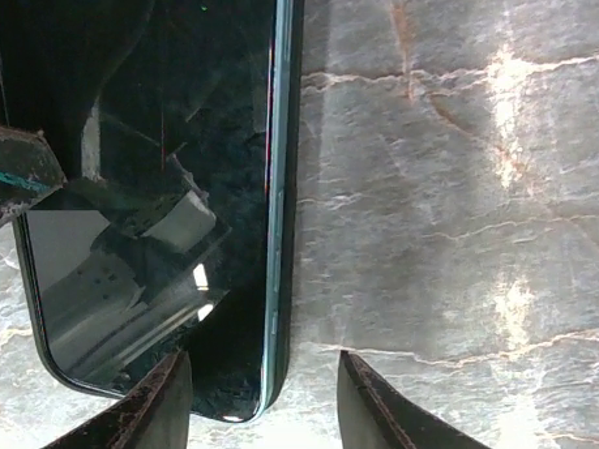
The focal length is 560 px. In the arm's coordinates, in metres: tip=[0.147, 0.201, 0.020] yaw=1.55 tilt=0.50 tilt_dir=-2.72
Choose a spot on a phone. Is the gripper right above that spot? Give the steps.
Phone: at (146, 72)
Going straight down, the gripper lands at: (266, 366)
Gap right in the image ≈ -0.027 m
Gap up in the image ≈ 0.073 m
Image right, in the arm's axes = (cos(yaw), sin(yaw)) = (cos(1.55), sin(1.55)) = (0.021, 1.000)
Image up, in the arm's axes = (-sin(yaw), cos(yaw)) = (-1.000, 0.021)
Move = gap right × image right + gap up × image up = -0.027 × (0.021, 1.000) + 0.073 × (-1.000, 0.021) = (-0.074, -0.025) m
Goal = tip + move = (0.147, 0.201) + (-0.074, -0.025) = (0.073, 0.176) m
Distance to move = √((-0.074)² + (-0.025)²) = 0.078 m
Lined up (within 0.02 m)? 0.078 ≥ 0.02, so no
